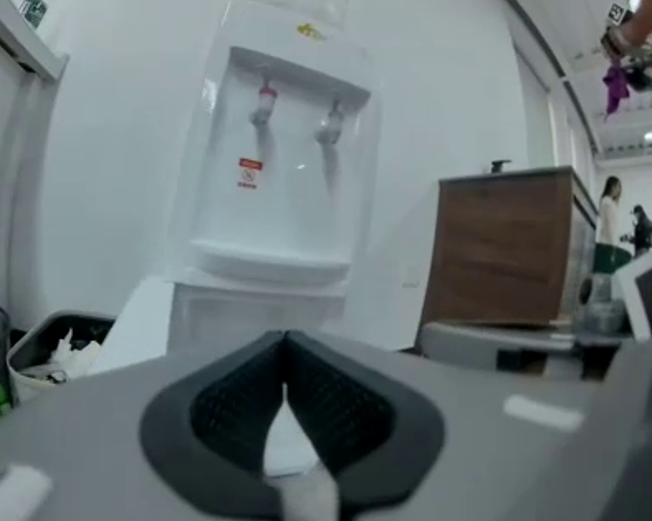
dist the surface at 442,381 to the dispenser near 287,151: 347 mm
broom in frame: False
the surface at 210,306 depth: 308 mm
